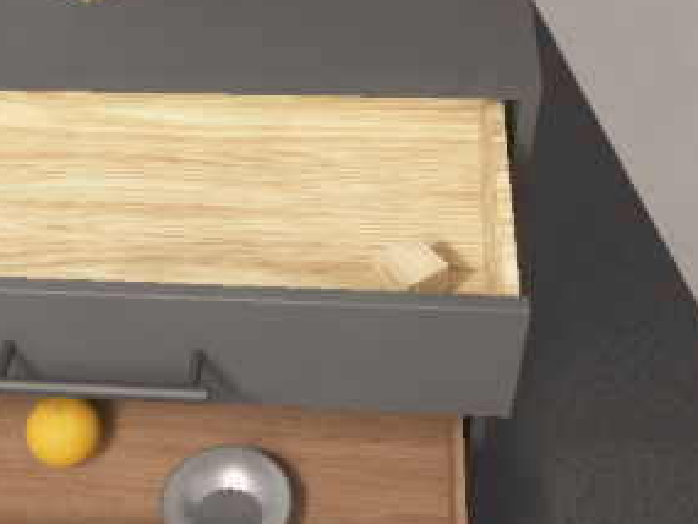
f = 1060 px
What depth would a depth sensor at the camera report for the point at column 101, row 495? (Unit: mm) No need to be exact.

1002 millimeters.

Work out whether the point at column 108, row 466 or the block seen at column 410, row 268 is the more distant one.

The point at column 108, row 466.

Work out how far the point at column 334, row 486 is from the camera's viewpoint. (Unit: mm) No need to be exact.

1014 millimeters.

